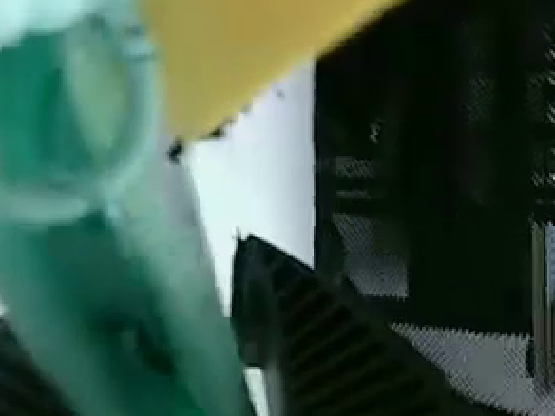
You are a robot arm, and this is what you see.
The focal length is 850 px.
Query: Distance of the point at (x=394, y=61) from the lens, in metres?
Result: 0.792
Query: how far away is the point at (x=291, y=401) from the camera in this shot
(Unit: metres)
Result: 0.101
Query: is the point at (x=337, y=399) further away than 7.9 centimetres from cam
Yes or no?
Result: yes
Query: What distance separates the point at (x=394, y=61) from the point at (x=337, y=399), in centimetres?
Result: 71.7
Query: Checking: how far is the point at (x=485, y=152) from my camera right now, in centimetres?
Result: 78.3
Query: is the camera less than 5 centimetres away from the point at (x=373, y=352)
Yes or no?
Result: no
